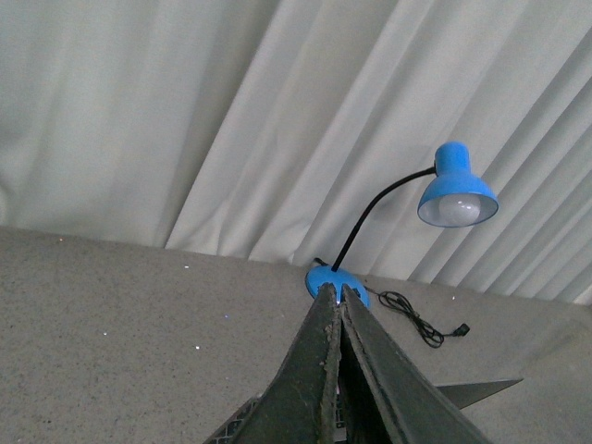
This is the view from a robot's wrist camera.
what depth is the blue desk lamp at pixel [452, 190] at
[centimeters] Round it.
53 centimeters
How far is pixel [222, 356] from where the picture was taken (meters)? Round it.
0.51 meters
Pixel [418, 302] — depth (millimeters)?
869 millimeters
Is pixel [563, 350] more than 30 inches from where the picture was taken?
Yes
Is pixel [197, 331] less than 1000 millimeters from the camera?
Yes
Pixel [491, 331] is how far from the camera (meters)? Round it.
0.90 meters
